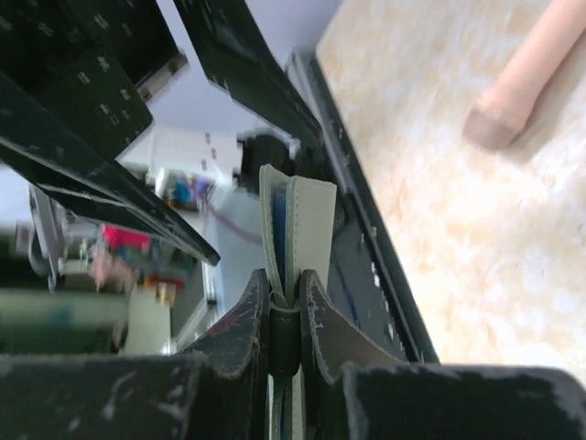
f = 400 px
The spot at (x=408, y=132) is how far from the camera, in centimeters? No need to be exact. 48
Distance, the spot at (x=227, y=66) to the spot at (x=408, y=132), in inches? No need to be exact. 14
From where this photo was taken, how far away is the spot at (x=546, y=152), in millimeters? 329
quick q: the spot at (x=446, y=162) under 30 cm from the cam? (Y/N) N
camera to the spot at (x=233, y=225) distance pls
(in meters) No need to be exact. 0.93
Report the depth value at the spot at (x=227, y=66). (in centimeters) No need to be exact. 18
